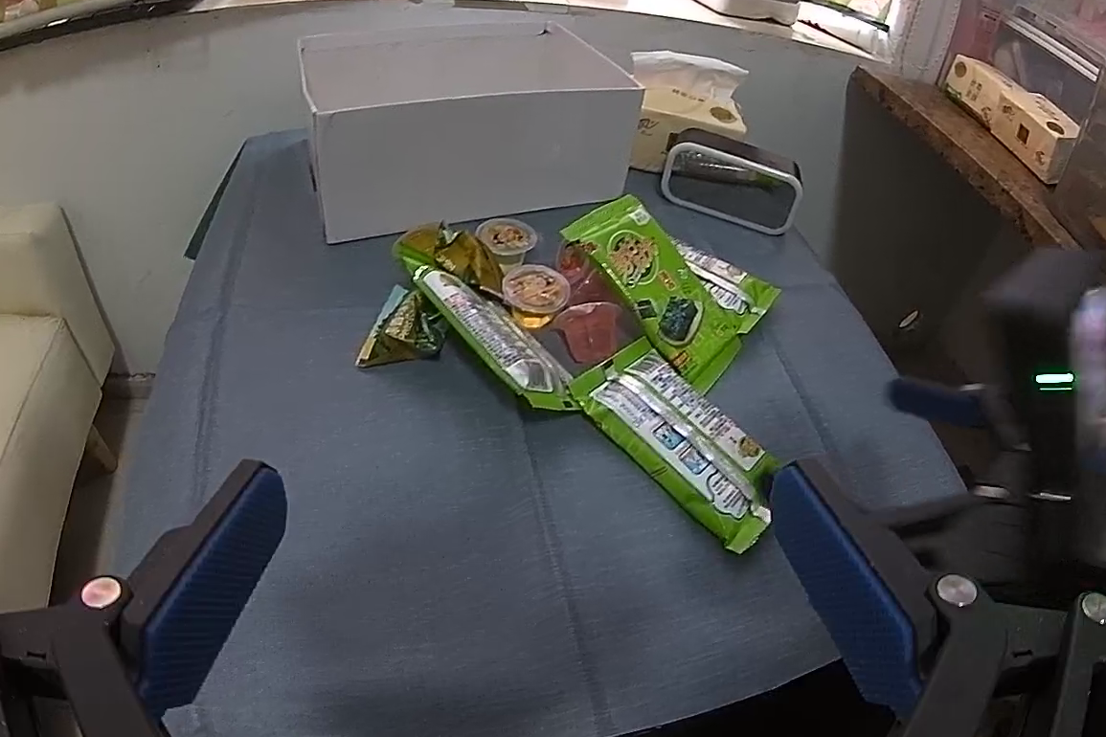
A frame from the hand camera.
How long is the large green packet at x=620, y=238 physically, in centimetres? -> 15.3
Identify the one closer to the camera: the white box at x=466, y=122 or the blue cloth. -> blue cloth
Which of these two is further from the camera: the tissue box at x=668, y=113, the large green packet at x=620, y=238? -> tissue box
